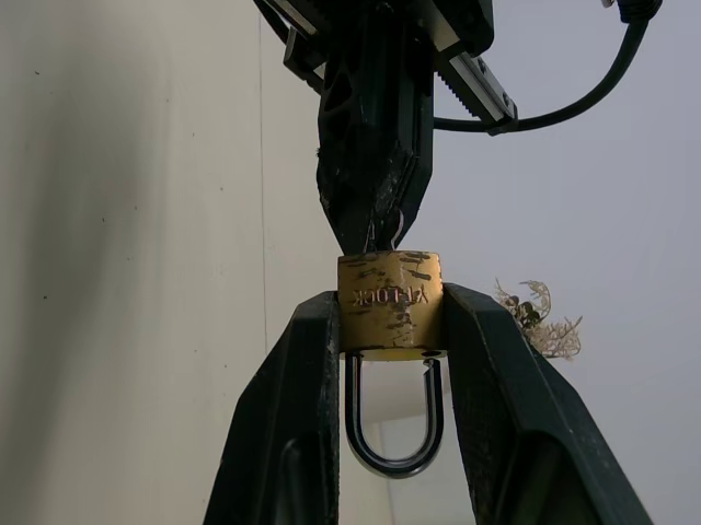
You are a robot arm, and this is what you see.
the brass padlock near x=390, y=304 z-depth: 93 millimetres
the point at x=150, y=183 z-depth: 262 millimetres
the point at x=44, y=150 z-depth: 196 millimetres
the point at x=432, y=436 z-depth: 100 millimetres
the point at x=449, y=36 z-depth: 125 millimetres
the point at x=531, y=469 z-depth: 60 millimetres
